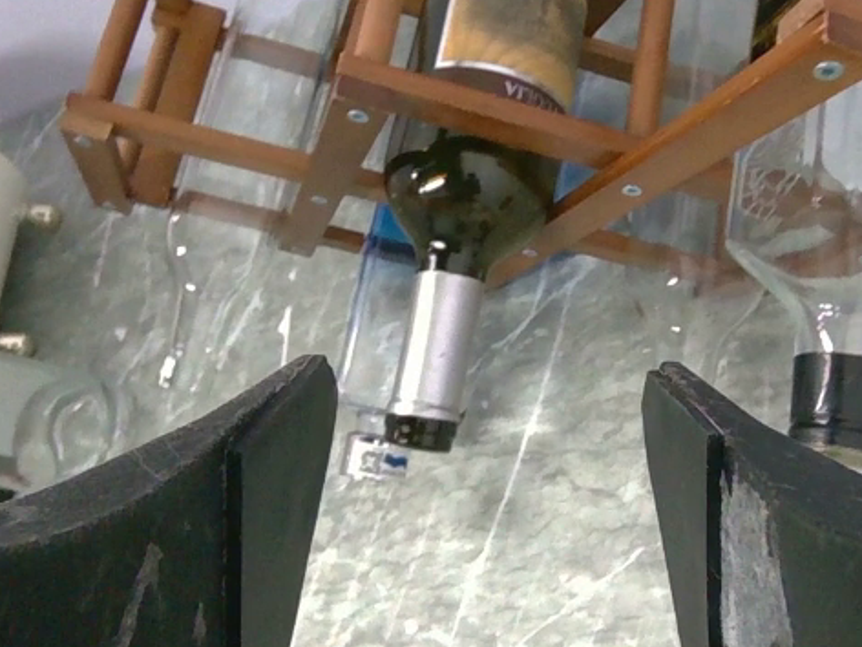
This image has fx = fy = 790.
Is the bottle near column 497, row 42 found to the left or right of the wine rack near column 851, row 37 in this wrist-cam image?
left

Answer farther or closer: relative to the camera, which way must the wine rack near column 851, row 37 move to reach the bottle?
farther

